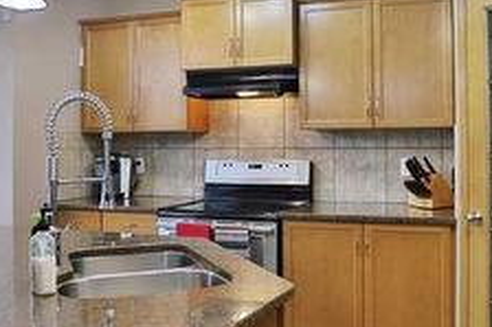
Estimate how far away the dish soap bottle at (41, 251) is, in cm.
147.4
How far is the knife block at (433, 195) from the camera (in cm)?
339.3
